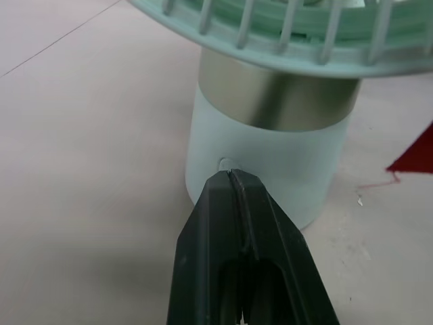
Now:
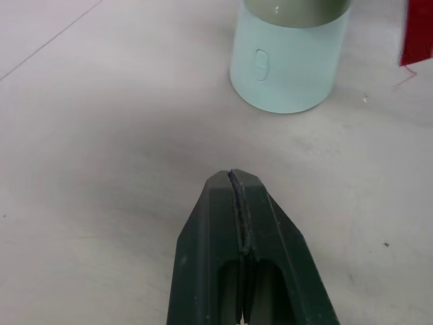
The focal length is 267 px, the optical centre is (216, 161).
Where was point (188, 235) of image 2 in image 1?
on the gripper
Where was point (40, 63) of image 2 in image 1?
out of view
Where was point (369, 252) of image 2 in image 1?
out of view
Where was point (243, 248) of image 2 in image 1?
on the gripper
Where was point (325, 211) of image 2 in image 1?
out of view
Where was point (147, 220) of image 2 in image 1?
out of view
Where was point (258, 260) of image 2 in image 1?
on the gripper
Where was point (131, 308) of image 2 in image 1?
out of view
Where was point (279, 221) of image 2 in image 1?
on the gripper
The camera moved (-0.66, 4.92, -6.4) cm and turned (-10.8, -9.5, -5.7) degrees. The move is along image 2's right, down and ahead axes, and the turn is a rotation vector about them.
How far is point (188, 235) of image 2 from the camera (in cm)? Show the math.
In image 1: it moves with the camera, so can't triangulate
Estimated depth: about 6.5 cm
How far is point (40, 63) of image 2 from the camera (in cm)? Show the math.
In image 1: out of view, so can't triangulate
Estimated depth: about 23.1 cm
